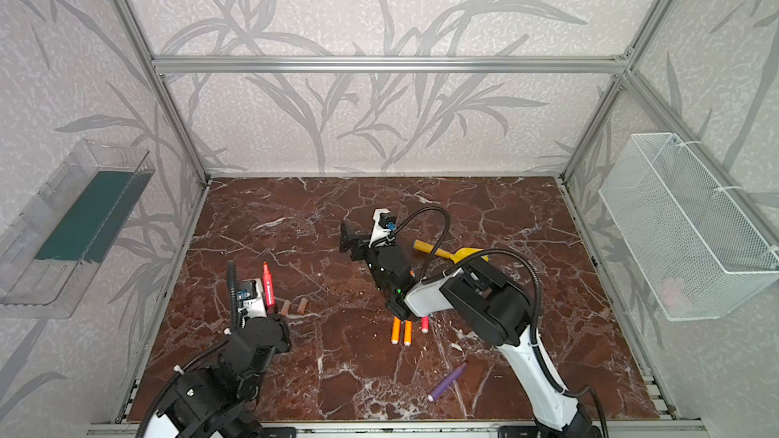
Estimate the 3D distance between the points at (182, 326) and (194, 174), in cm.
51.3
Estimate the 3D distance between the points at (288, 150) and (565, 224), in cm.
86.7
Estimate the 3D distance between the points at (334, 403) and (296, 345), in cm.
15.5
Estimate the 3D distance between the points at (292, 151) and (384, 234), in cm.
50.7
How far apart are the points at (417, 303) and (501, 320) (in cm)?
21.5
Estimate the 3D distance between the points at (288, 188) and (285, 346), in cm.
63.2
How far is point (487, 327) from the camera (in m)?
0.581
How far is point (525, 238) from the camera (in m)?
1.085
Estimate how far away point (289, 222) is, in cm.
112.1
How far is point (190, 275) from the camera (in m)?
1.007
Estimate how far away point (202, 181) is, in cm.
126.2
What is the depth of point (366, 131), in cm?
115.4
